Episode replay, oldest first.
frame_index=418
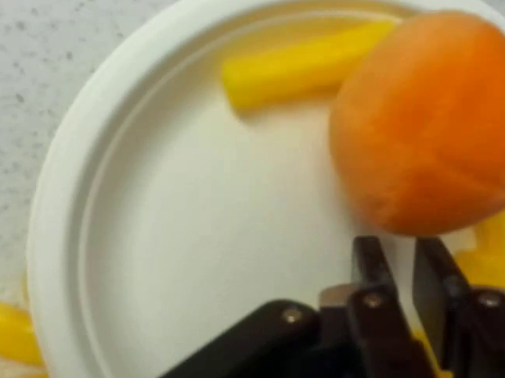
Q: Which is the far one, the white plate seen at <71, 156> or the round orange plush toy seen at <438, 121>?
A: The white plate
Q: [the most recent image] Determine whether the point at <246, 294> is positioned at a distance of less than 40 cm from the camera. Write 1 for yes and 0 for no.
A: 1
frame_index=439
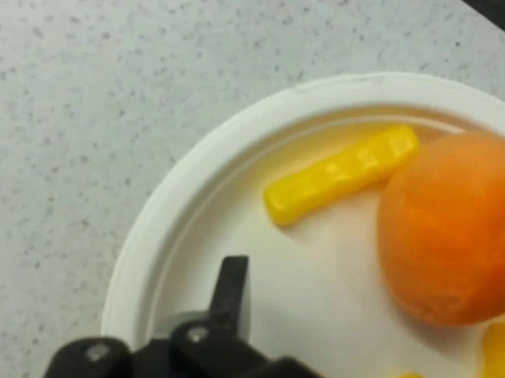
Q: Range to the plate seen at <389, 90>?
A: 18.3 cm
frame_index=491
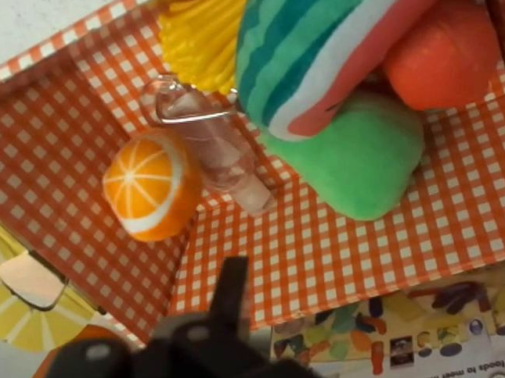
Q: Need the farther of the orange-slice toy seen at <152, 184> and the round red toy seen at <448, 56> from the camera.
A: The orange-slice toy
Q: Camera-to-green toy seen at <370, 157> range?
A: 27.0 cm
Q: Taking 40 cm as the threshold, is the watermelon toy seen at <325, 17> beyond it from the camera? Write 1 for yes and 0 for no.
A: 0
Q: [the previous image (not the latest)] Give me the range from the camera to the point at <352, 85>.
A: 18.4 cm
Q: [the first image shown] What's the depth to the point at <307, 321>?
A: 11.6 cm
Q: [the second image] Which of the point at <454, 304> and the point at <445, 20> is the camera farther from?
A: The point at <445, 20>
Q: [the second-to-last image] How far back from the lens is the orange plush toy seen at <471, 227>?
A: 14.7 cm
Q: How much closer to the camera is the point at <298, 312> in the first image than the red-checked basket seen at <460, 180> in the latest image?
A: 17.0 cm
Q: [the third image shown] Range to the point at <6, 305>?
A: 29.0 cm
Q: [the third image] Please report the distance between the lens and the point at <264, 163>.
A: 35.1 cm
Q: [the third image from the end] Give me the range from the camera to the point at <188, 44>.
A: 16.3 cm
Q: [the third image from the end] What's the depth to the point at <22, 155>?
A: 17.1 cm
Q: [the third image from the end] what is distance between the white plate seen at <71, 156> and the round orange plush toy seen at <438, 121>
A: 9.7 cm
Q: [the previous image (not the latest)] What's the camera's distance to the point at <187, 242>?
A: 18.0 cm
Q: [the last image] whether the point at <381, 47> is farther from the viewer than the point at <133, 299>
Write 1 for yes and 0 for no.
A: 0
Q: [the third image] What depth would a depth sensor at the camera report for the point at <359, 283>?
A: 28.0 cm
